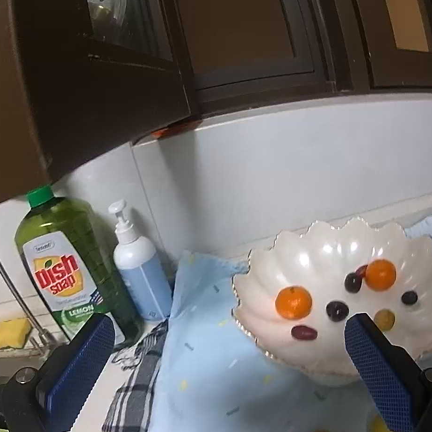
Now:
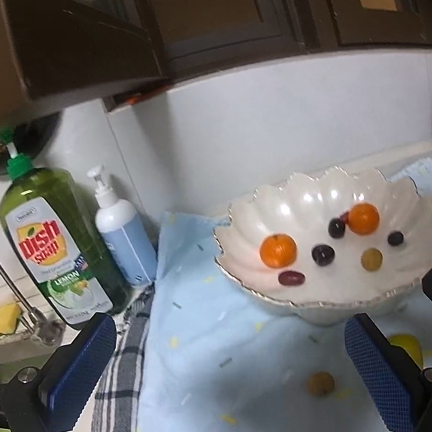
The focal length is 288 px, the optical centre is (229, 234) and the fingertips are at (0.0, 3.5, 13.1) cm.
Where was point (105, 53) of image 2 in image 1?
[136, 101]
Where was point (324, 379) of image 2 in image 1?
out of view
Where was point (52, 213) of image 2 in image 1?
[70, 247]
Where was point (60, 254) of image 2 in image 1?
[76, 288]
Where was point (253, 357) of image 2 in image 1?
[259, 408]
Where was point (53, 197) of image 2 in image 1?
[71, 228]
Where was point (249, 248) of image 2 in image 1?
[265, 297]
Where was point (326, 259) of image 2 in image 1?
[339, 316]
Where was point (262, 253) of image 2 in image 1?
[277, 304]
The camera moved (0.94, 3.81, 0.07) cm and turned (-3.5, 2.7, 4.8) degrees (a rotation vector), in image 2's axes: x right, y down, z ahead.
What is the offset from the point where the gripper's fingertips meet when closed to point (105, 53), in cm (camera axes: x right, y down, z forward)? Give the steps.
Match in image 1: (136, 101)
Lens distortion: too large to triangulate
Depth ~ 17.2 cm
Right of the camera ~ -9.4 cm
Down from the camera ~ -13.8 cm
From the fingertips = (right, down, depth) - fingertips = (-9.4, -13.8, 17.2) - (0.0, 3.5, 13.1) = (-9.4, -17.3, 4.1) cm
Between the fingers? no
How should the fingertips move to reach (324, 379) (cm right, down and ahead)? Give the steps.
Match in image 1: out of view, so can't triangulate
Depth ~ 20.8 cm
Right of the camera ~ 8.0 cm
Down from the camera ~ 12.1 cm
From the fingertips = (right, down, depth) - fingertips = (8.0, 12.1, 20.8) - (0.0, 3.5, 13.1) = (8.0, 8.6, 7.7) cm
Between the fingers? no
